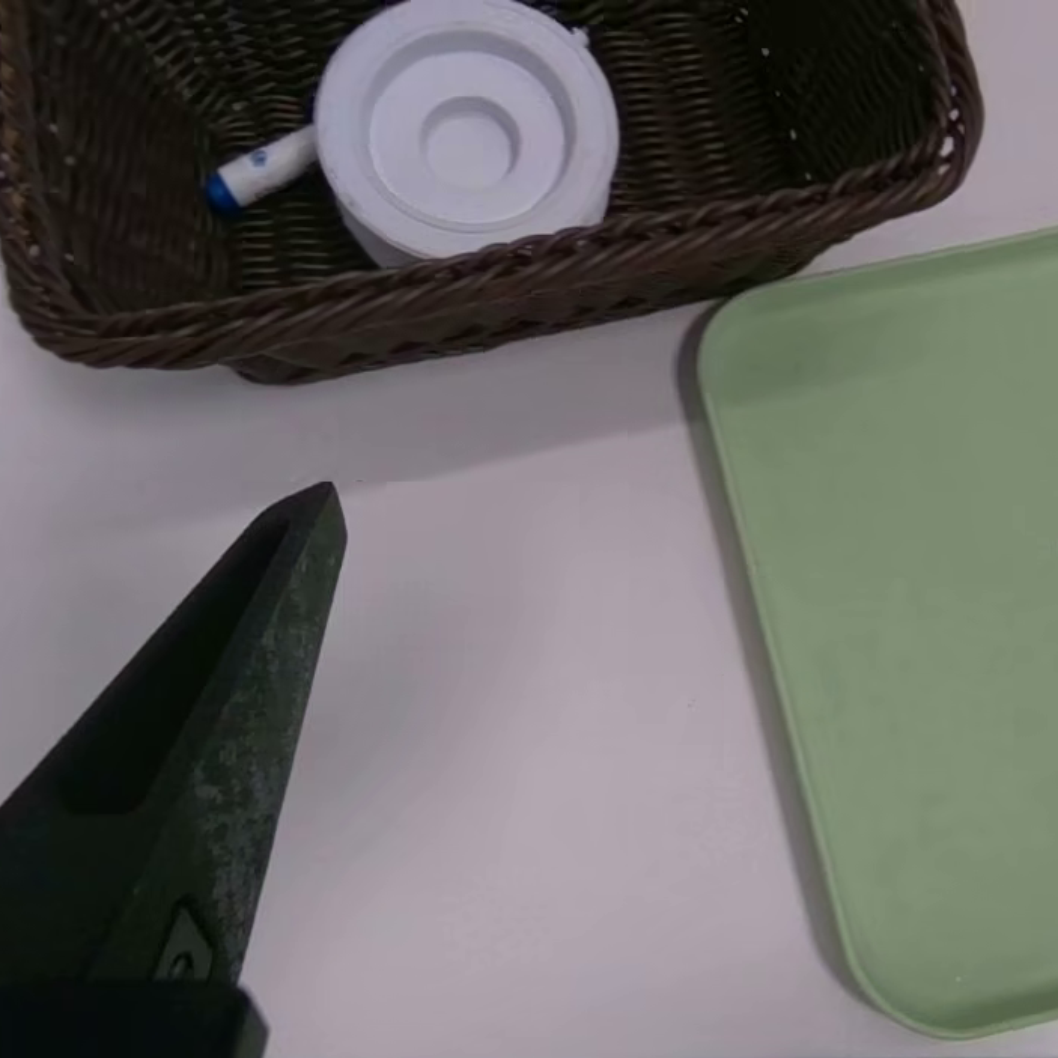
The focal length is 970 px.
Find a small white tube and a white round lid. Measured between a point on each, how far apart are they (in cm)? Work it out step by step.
Small white tube: at (261, 164), depth ~ 37.6 cm
White round lid: at (462, 128), depth ~ 35.8 cm
Gap across the image ~ 8.2 cm
Depth gap = 37.6 - 35.8 = 1.8 cm
Total distance = sqrt(gap across the image**2 + depth gap**2) = sqrt(8.2**2 + 1.8**2) = 8.4 cm
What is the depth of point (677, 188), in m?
0.390
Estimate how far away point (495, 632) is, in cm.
35.0
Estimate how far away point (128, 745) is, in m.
0.080
